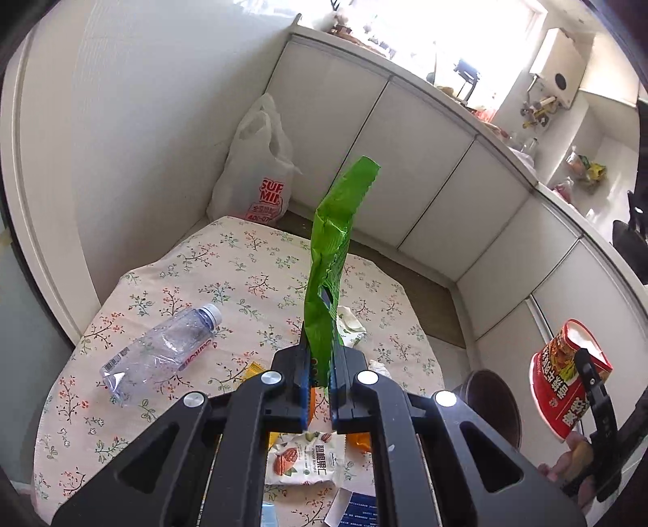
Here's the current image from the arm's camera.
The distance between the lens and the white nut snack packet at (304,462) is 187mm.
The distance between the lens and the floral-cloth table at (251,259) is 454mm.
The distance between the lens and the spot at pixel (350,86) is 717mm.
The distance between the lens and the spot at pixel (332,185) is 977mm.
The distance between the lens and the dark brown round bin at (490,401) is 471mm.
